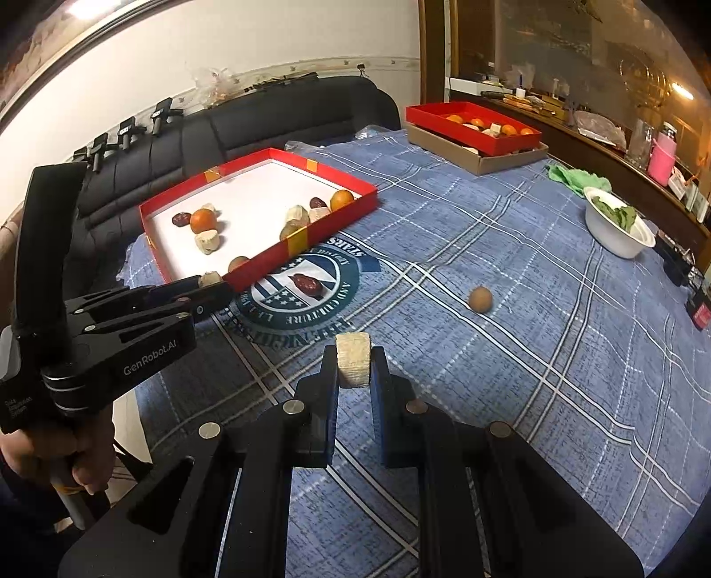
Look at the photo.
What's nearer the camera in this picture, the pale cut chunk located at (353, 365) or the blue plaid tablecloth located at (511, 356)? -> the pale cut chunk
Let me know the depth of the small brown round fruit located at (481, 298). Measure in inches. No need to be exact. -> around 8 inches
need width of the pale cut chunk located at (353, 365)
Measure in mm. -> around 13 millimeters
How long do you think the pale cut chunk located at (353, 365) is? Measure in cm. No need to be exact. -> around 2 centimeters
